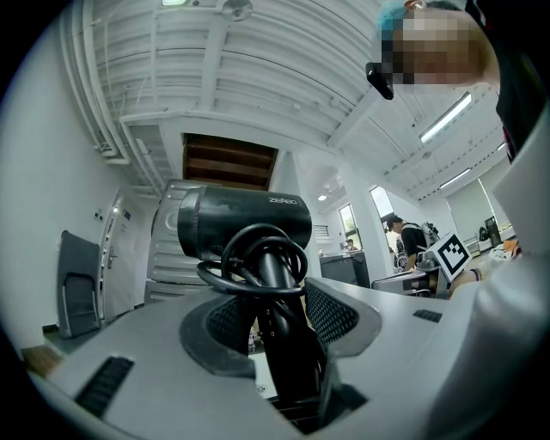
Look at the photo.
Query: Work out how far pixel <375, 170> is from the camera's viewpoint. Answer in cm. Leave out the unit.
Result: 241.9
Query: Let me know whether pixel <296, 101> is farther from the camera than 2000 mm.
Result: No
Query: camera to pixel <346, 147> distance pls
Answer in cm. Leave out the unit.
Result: 189.0
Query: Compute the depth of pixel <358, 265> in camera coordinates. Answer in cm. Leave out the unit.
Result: 152.9
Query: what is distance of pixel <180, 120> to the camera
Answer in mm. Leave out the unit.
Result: 1006
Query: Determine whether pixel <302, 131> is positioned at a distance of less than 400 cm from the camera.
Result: Yes
